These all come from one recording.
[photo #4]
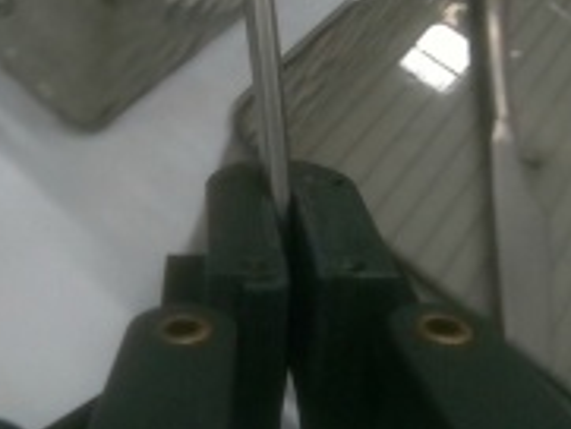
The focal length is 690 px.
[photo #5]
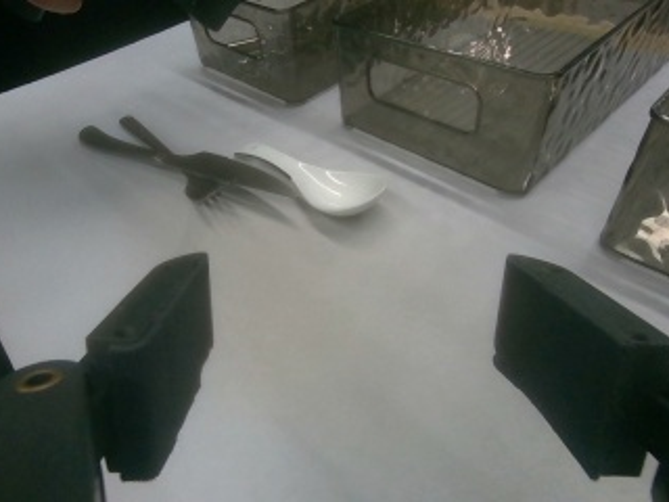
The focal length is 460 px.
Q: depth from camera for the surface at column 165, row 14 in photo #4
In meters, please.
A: 0.204 m
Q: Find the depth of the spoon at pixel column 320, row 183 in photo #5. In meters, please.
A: 0.286 m
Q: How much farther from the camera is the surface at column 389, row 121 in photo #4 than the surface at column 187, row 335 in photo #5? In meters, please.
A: 0.187 m
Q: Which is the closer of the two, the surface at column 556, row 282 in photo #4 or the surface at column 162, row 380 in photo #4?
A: The surface at column 162, row 380 in photo #4
